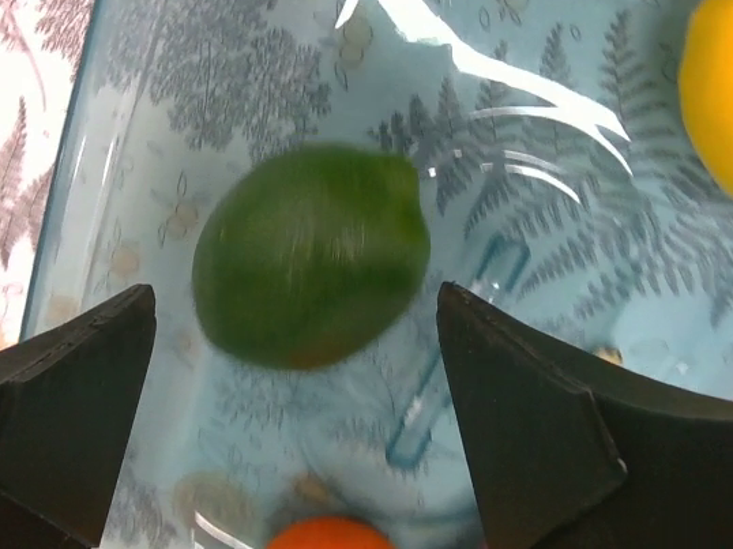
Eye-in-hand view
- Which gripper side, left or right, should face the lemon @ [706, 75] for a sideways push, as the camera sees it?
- Right
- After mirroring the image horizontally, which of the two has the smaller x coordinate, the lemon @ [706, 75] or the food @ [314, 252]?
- The lemon
